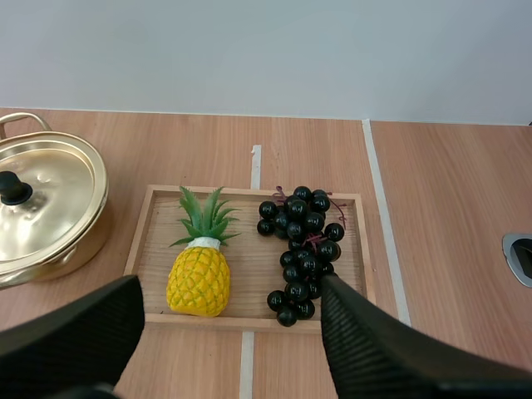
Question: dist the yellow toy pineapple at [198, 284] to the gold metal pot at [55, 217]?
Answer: around 15.8 cm

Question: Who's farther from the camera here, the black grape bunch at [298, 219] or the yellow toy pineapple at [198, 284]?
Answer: the black grape bunch

